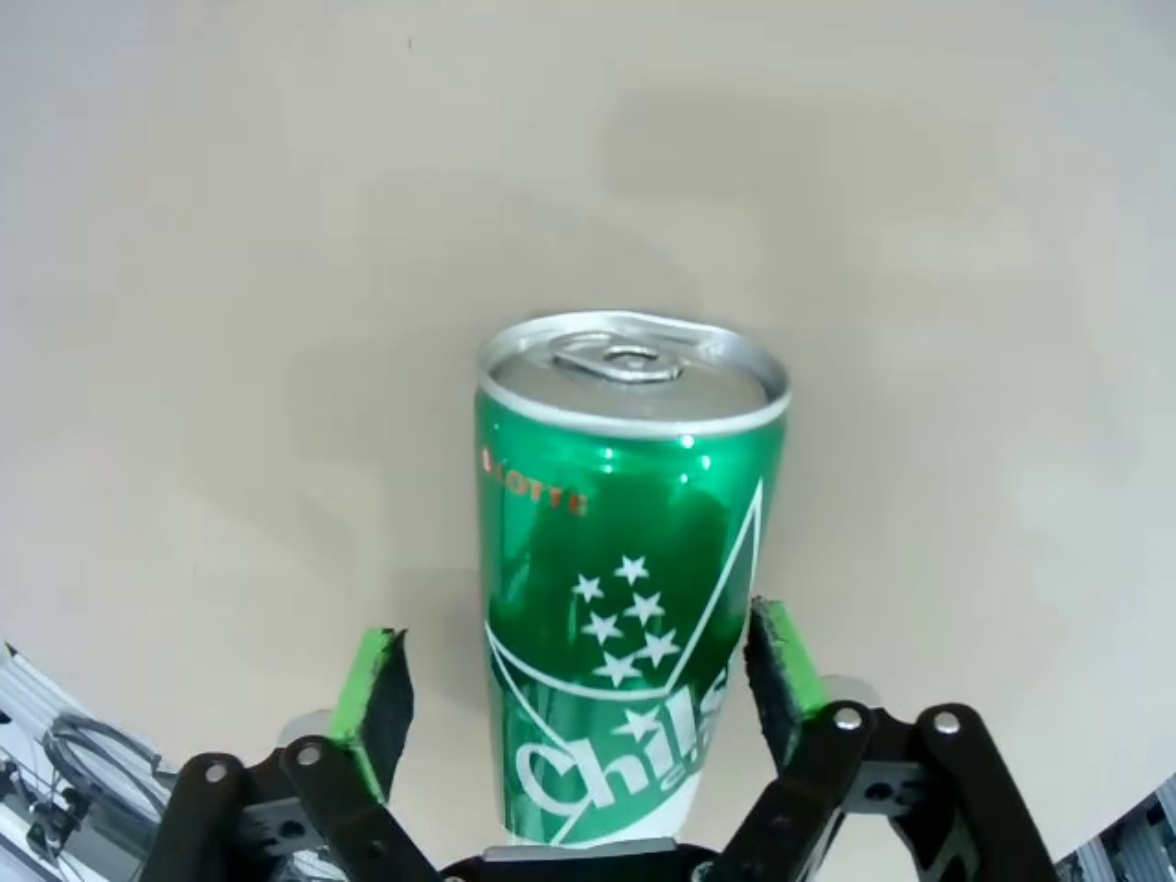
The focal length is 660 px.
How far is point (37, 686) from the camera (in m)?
0.473
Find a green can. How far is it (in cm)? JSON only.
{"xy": [625, 607], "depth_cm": 10.5}
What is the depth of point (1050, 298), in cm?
11.7
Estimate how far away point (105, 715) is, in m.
0.232
